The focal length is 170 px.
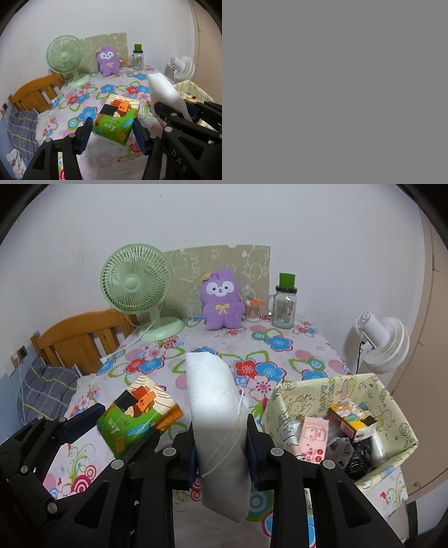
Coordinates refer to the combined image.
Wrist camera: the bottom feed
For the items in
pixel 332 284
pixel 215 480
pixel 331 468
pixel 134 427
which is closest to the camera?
pixel 331 468

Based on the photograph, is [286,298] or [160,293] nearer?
[160,293]

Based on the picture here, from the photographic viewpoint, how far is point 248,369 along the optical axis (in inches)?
15.40

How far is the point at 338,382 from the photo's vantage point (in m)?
0.212

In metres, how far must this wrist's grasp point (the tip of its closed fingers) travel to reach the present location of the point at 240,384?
0.232

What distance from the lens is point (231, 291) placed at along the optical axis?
52.4 cm

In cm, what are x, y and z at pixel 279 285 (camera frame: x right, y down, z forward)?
(18.4, -29.1, 47.9)

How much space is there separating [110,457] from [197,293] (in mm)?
611

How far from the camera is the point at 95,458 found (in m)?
0.226

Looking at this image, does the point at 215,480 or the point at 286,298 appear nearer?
the point at 215,480

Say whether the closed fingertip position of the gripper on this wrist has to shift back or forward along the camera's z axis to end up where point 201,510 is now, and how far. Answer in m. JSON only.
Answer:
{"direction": "forward", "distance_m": 0.047}

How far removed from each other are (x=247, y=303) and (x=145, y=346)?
0.378 meters

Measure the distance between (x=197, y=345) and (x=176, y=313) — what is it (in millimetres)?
271

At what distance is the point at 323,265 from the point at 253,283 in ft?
1.033

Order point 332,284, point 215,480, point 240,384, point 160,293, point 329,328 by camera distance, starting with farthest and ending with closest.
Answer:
1. point 329,328
2. point 332,284
3. point 160,293
4. point 240,384
5. point 215,480

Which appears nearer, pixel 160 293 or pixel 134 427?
pixel 134 427

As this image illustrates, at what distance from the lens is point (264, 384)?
35.2 centimetres

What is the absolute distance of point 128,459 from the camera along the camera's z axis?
86 millimetres

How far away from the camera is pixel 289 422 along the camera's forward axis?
16.5 centimetres

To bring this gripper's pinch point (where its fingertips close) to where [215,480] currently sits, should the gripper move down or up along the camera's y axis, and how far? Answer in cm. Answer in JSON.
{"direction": "down", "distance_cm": 2.0}

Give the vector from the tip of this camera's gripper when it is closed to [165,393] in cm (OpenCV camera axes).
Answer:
(-4.9, -2.2, 1.1)

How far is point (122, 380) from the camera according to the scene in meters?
0.389

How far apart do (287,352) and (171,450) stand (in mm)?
425

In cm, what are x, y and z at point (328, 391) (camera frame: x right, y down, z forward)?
(15.4, 2.3, 21.8)

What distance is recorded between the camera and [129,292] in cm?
38.3

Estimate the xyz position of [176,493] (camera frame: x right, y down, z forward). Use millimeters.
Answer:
(-64, 165, 195)

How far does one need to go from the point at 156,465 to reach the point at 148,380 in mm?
98
